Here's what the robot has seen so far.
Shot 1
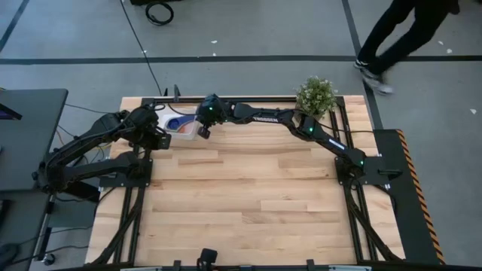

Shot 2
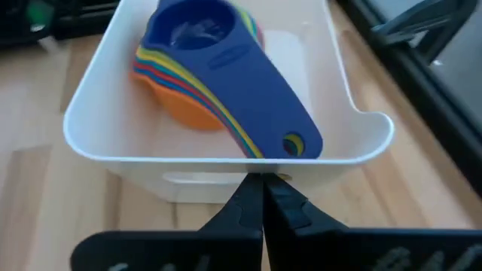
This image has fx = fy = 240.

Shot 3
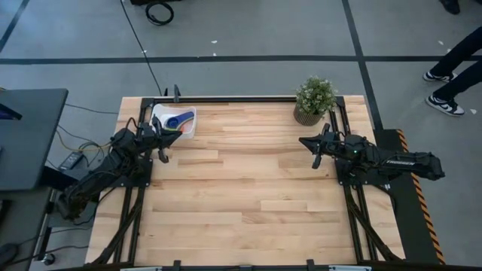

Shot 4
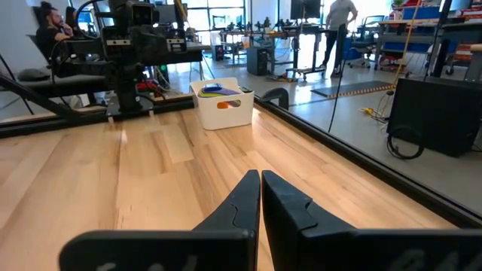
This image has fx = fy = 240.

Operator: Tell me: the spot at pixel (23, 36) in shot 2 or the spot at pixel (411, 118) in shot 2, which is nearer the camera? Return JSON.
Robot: {"estimate": "spot at pixel (411, 118) in shot 2"}
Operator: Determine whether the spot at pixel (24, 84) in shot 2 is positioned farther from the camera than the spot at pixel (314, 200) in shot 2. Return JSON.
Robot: {"estimate": true}
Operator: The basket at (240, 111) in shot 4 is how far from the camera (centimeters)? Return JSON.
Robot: {"estimate_cm": 59.6}
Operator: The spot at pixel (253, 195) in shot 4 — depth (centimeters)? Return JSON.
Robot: {"estimate_cm": 7.8}
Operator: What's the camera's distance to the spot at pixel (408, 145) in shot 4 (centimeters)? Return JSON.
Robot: {"estimate_cm": 214.2}
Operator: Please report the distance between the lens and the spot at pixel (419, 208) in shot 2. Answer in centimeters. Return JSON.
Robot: {"estimate_cm": 15.8}
